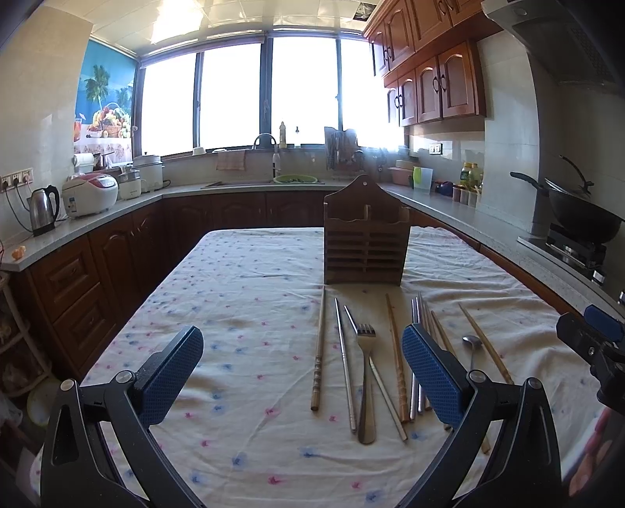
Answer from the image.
Query: Now determine: point (x=99, y=191) or the fork, which is farther from the camera?
Result: Point (x=99, y=191) is the farther one.
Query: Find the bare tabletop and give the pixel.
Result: No bare tabletop in view, so I can't say.
Query: Give a pixel on the wooden utensil holder, and its distance along the optical axis in centimeters.
Result: (x=366, y=238), 37.9 centimeters
Query: Along the viewing direction, how far away is the tabletop @ (x=242, y=274) in centimeters?
Result: It's about 44.5 centimeters away.
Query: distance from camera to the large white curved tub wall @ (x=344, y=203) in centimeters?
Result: I can't see the large white curved tub wall here.
Query: Could you work out the distance between point (x=301, y=184) and point (x=182, y=133) in centimeters?
Result: roughly 138.4 centimeters
